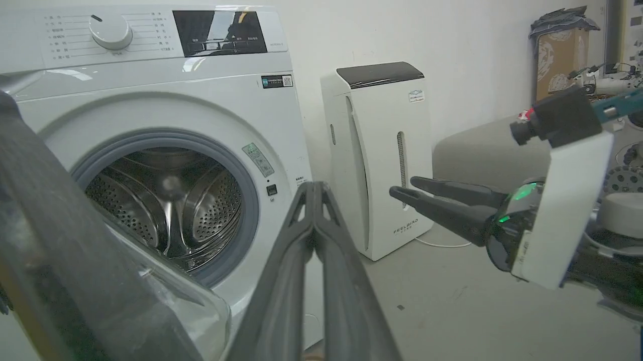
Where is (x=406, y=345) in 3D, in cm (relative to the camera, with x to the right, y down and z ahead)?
(23.8, 45.9, 63.9)

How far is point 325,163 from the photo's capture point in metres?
1.164

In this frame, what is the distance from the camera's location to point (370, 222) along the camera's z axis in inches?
36.69

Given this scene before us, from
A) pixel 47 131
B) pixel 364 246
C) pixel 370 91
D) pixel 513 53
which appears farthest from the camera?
pixel 513 53

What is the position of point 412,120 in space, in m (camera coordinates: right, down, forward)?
(0.357, -0.204, 0.919)

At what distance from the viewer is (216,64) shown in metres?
0.452

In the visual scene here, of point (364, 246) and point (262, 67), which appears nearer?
point (262, 67)

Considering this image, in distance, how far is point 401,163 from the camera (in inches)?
37.34

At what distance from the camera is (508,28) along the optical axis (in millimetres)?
1594

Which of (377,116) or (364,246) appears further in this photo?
(364,246)

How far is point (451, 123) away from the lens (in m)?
1.508

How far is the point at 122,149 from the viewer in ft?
1.326

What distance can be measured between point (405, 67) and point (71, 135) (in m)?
0.980

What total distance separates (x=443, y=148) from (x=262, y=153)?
1.240 metres

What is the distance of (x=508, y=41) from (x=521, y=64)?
10.46 inches

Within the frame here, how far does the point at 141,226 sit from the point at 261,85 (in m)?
0.605

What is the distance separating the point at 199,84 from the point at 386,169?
664mm

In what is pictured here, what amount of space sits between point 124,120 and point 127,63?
0.094 m

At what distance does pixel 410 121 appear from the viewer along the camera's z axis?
0.915m

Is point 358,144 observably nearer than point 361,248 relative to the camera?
Yes

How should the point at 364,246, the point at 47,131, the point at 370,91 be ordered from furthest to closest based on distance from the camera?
the point at 364,246 → the point at 370,91 → the point at 47,131

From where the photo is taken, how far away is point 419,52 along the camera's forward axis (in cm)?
127.3

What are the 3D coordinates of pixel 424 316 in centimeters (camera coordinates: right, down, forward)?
(31.9, 42.8, 71.8)
